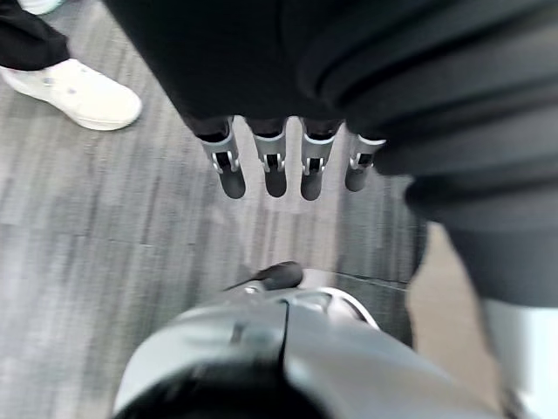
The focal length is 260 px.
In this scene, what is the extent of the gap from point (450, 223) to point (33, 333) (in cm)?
67.3

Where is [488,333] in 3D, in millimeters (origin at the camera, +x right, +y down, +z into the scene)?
(64, 37, 84)

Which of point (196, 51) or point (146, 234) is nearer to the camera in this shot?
point (196, 51)

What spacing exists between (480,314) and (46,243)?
25.88 inches

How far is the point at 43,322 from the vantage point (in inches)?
18.71

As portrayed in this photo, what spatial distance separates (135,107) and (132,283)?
0.349m

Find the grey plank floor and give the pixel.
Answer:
[105, 263]

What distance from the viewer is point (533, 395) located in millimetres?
81

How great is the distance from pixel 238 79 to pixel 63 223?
602mm

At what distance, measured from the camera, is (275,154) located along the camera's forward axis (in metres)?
0.146

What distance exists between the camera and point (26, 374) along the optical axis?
45.9cm

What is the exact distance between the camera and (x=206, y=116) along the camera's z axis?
0.086 metres

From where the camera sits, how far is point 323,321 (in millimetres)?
154

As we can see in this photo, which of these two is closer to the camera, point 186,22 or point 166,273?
point 186,22

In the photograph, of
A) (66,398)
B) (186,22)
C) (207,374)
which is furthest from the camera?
(66,398)

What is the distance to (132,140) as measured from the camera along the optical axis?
543mm

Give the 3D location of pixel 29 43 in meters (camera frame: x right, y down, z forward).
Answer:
(-0.423, -0.286, 0.424)

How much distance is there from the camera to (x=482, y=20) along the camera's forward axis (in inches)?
1.67
